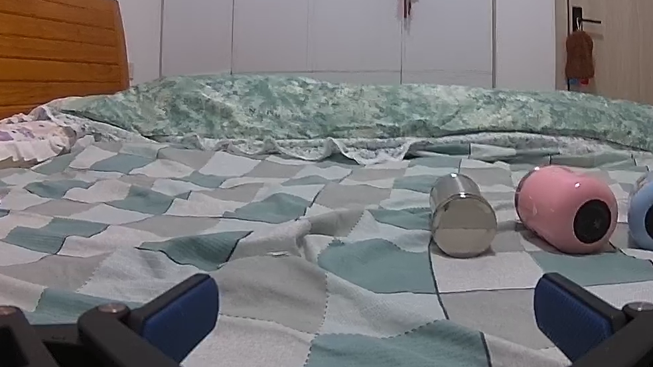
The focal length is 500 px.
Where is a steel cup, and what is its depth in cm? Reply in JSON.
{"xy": [462, 216], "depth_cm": 48.2}
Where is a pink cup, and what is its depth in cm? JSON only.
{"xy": [567, 209], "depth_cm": 47.3}
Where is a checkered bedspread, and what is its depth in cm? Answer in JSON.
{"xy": [367, 348], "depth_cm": 28.1}
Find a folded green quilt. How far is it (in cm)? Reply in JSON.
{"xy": [381, 111], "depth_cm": 124.1}
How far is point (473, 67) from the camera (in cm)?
233.8
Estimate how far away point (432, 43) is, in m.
2.346
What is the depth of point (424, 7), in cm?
233.1
